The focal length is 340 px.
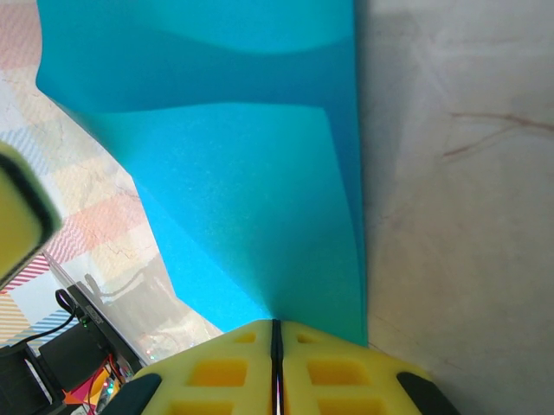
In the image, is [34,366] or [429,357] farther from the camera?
[34,366]

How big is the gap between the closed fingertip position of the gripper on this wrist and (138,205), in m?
0.076

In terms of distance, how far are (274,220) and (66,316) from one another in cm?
77.8

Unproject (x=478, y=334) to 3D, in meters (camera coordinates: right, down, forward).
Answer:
(0.031, 0.019, 0.051)

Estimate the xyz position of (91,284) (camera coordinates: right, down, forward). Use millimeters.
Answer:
(-182, 76, 339)

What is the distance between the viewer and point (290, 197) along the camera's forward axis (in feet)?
0.212

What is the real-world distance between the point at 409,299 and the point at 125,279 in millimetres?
194

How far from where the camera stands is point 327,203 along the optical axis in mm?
59

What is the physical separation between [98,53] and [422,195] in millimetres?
95

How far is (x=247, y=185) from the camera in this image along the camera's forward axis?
0.238ft

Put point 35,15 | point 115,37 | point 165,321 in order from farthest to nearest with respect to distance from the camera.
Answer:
point 165,321, point 35,15, point 115,37

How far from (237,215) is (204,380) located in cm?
3.6

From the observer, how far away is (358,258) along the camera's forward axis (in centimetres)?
6.1

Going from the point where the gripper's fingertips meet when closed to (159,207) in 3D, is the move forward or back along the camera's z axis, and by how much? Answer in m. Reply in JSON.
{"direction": "forward", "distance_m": 0.023}

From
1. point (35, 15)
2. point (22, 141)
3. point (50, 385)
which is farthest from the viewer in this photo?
point (50, 385)

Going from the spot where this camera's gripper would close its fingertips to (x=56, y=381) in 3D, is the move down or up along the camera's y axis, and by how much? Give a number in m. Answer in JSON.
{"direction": "down", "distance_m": 0.152}

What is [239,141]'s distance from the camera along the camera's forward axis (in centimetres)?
6.7

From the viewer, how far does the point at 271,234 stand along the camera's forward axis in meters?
0.075

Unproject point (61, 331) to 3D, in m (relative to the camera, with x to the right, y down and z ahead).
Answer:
(-0.274, 0.160, 0.438)

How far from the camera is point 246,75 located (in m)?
0.057

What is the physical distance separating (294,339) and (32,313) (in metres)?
0.753

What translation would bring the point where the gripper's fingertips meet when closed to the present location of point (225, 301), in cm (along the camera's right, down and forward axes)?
(-1.7, -0.4, 1.9)

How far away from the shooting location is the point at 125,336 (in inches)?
13.26

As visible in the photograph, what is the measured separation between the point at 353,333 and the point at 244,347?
0.023 metres

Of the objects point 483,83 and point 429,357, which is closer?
point 483,83

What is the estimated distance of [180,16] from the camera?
6.3cm

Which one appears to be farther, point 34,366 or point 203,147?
point 34,366
